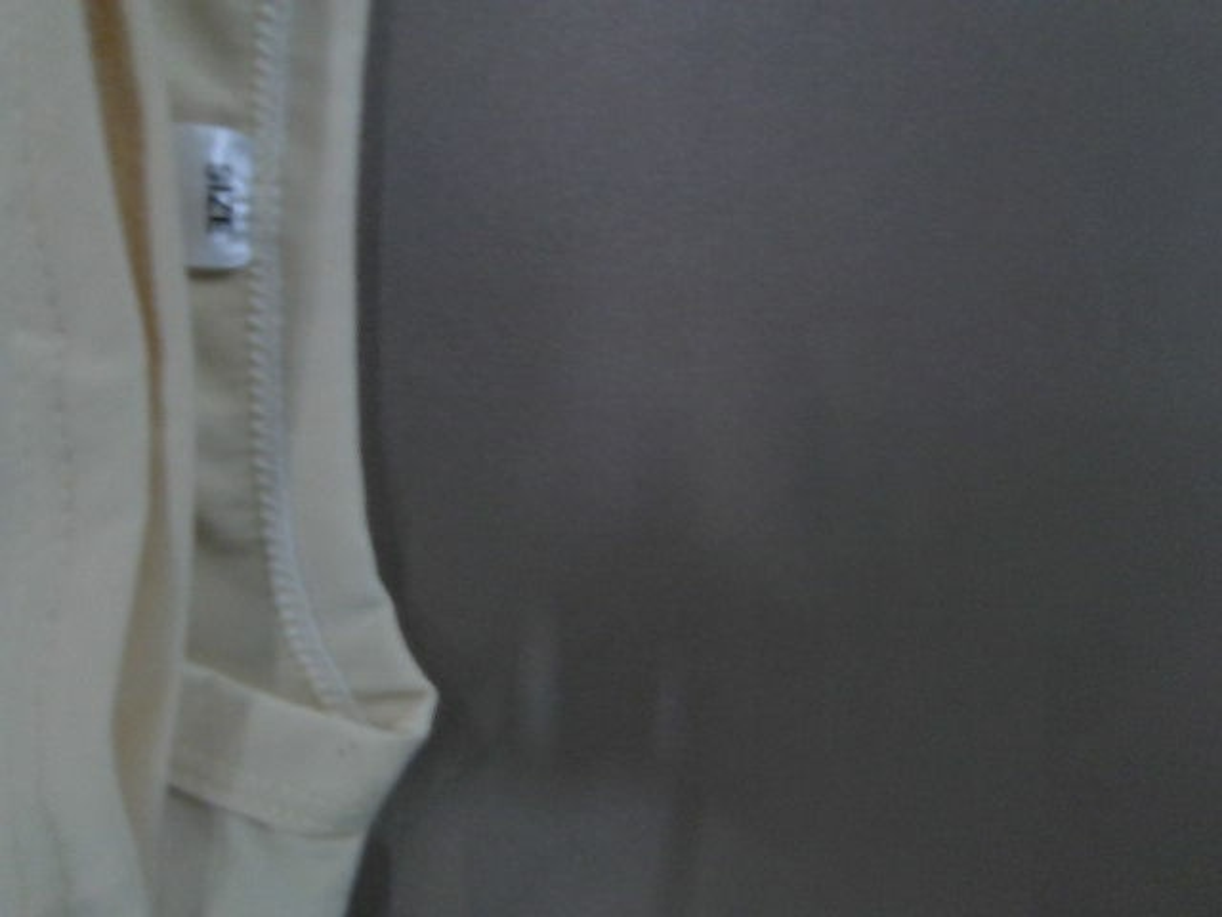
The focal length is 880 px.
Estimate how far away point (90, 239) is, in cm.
12.5
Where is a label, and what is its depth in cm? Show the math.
Location: (214, 153)
Edges: (213, 127), (213, 270)
Apparent size = 270 − 127 = 143 px
Physical size ≈ 2.1 cm
Distance from the camera = focal length × physical size ÷ apparent size = 880 × 2.1 ÷ 143 = 12.9 cm
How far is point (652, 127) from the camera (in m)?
0.153
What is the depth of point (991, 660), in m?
0.180
